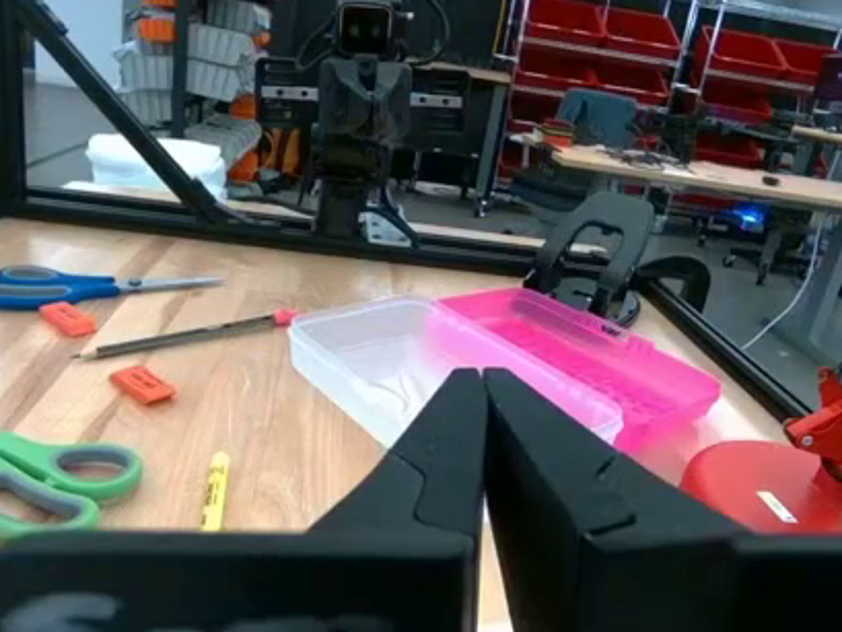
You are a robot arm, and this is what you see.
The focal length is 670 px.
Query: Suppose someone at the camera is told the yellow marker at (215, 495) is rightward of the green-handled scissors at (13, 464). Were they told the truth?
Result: yes
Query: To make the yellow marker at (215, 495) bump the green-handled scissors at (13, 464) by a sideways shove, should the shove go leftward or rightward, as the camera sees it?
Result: leftward
